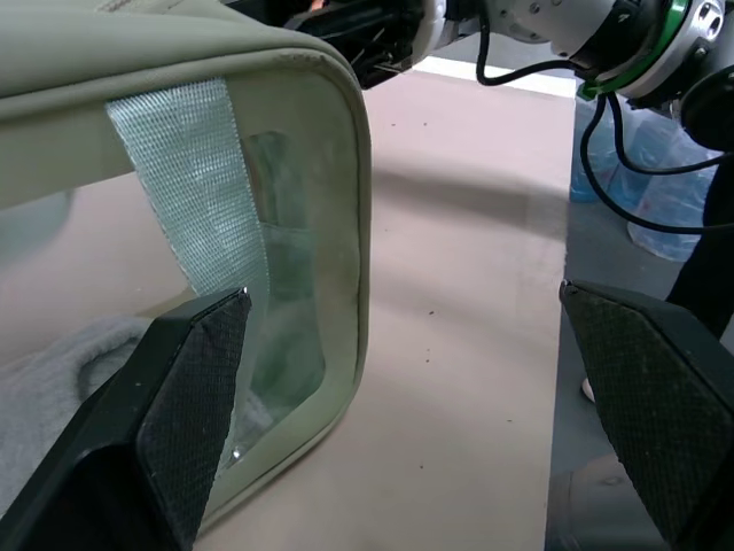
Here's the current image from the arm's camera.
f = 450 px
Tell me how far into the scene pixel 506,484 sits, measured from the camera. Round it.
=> 7 inches
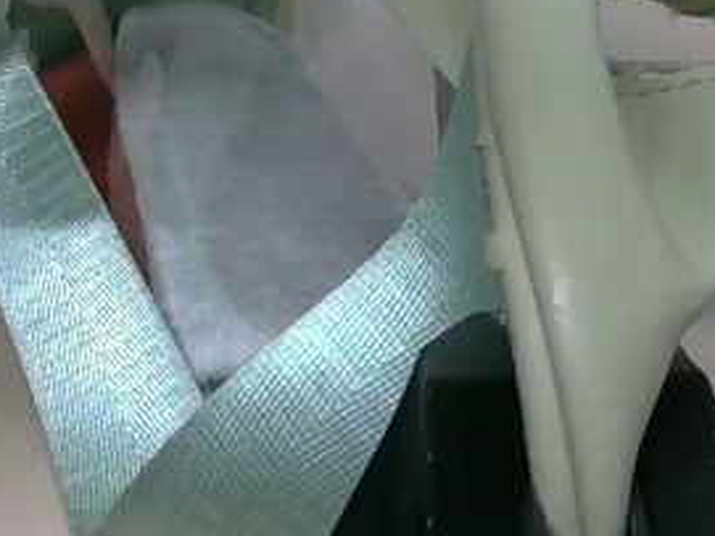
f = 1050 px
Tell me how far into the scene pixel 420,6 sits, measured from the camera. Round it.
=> 4 inches
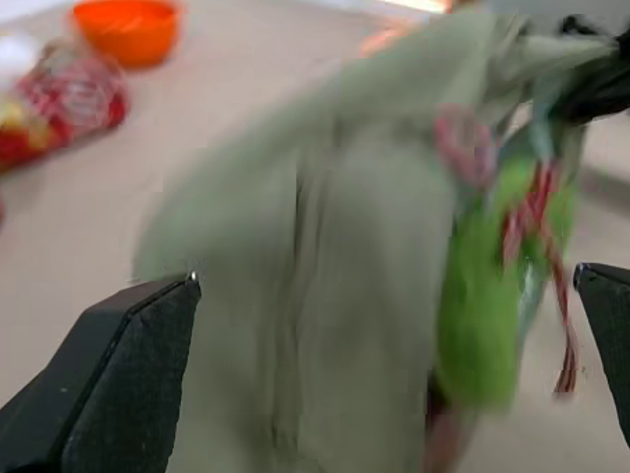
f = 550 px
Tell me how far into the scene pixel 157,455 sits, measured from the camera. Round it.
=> 3 inches
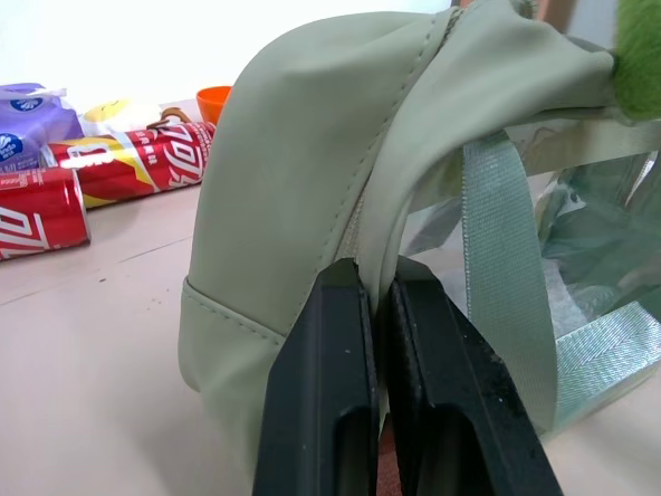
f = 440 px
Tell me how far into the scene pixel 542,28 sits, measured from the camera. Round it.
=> 4 inches
